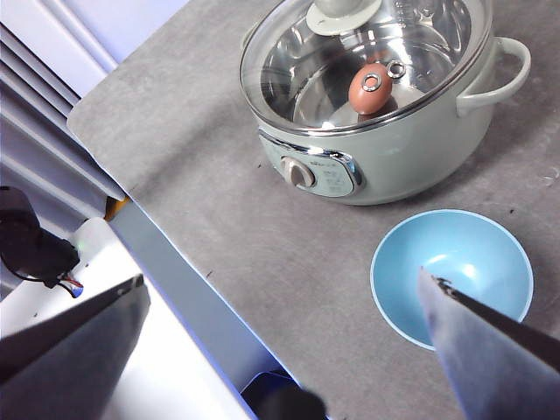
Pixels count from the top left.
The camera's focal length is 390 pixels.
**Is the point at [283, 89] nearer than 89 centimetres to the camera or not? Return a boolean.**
True

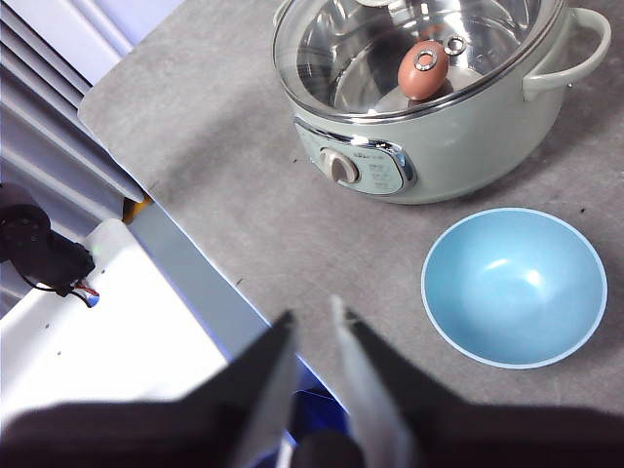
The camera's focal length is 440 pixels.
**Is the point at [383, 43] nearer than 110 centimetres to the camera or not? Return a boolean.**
True

